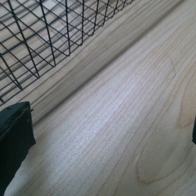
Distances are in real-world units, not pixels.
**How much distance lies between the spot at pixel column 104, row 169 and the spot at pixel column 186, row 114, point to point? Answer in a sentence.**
The actual distance between the spot at pixel column 104, row 169 and the spot at pixel column 186, row 114 is close to 3 inches.

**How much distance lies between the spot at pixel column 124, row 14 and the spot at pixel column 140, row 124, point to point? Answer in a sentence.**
The actual distance between the spot at pixel column 124, row 14 and the spot at pixel column 140, row 124 is close to 4 inches.

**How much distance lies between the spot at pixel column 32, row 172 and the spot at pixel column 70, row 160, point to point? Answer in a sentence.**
The actual distance between the spot at pixel column 32, row 172 and the spot at pixel column 70, row 160 is close to 1 inch.

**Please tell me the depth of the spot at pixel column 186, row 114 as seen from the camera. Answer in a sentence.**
The distance from the camera to the spot at pixel column 186, row 114 is 5 inches.

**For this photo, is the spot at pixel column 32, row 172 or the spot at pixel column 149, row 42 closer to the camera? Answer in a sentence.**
Looking at the spot at pixel column 32, row 172 and the spot at pixel column 149, row 42, what sits nearer the lens is the spot at pixel column 32, row 172.

